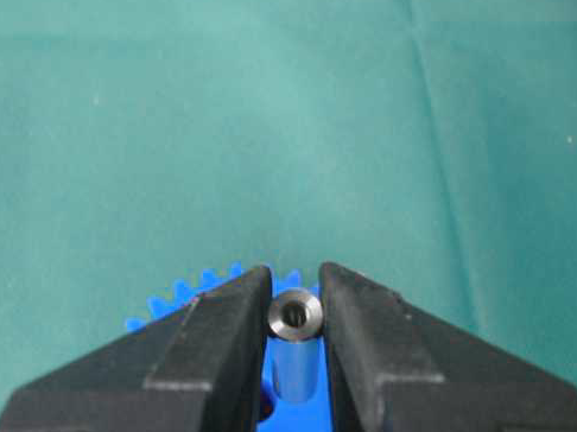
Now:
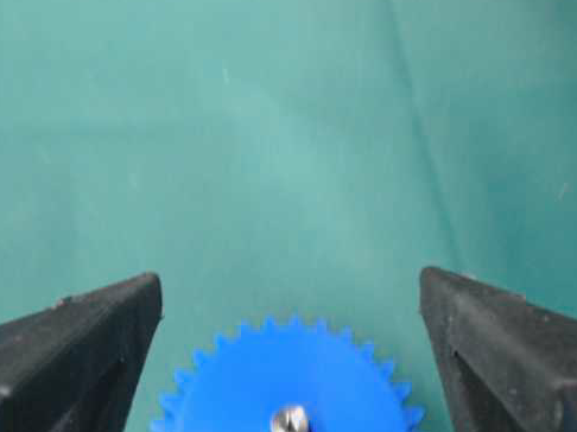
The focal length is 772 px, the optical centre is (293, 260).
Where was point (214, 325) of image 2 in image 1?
[178, 263]
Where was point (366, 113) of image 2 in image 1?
[360, 40]
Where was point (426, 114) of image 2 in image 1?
[426, 46]
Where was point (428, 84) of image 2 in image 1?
[430, 14]
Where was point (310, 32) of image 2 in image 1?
out of view
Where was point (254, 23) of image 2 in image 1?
out of view
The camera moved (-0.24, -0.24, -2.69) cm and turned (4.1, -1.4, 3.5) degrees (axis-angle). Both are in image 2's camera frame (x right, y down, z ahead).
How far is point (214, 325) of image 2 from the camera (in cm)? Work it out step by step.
Match in image 1: (178, 263)
Lens distortion: small
With the camera's turn undone = (178, 263) rotated by (-4.1, 1.4, -3.5) degrees = (199, 325)
Parallax in x = 199 - 214 = -15 px
Pixels from centre = 199 - 293 = -94 px
Depth = (focal length * move right - pixels from centre * move ahead) / parallax = (772 * (-0.24) - (-94) * (-2.69)) / (-15) = (-185.28 - 252.86) / (-15) = -438.14 / (-15) = 29.2 cm
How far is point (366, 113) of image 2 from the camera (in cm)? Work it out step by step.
Match in image 1: (360, 40)
Lens distortion: small
With the camera's turn undone = (360, 40) rotated by (-4.1, 1.4, -3.5) degrees = (366, 94)
Parallax in y = 94 - 113 = -19 px
Pixels from centre = 94 - 260 = -166 px
Depth = (focal length * move down - pixels from centre * move ahead) / parallax = (772 * (-0.24) - (-166) * (-2.69)) / (-19) = (-185.28 - 446.54) / (-19) = -631.82 / (-19) = 33.3 cm
